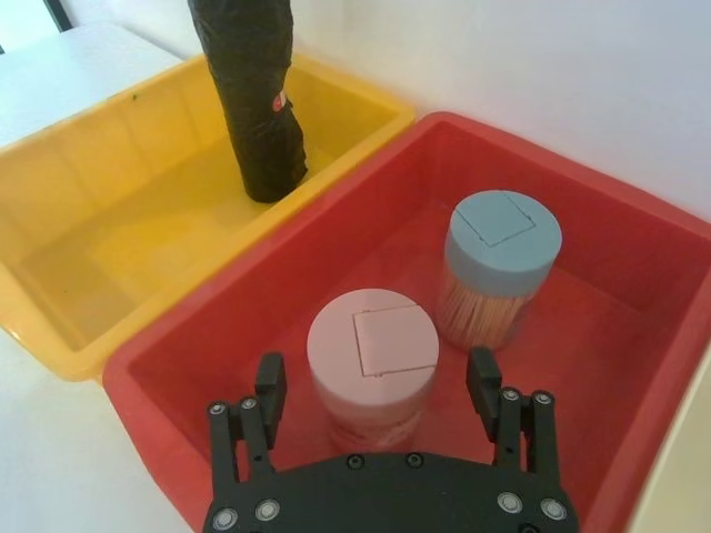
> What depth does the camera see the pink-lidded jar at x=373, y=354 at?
The camera is 0.153 meters from the pink-lidded jar at x=373, y=354.
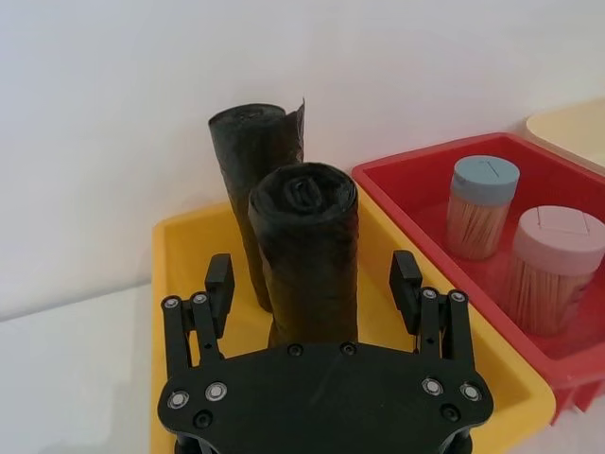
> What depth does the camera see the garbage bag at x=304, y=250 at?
The camera is 0.153 meters from the garbage bag at x=304, y=250.
